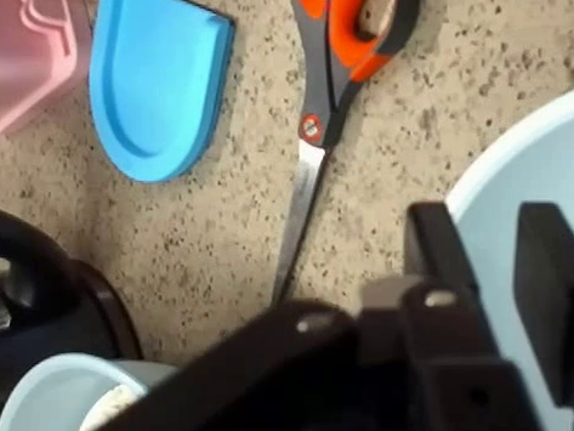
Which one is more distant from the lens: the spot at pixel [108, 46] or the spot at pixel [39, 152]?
The spot at pixel [39, 152]

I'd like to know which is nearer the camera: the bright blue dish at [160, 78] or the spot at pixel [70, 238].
The bright blue dish at [160, 78]

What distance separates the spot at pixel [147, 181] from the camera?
48.8 cm

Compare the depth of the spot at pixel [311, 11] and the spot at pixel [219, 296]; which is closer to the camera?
The spot at pixel [311, 11]

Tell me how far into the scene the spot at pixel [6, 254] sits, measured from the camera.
46.6 cm

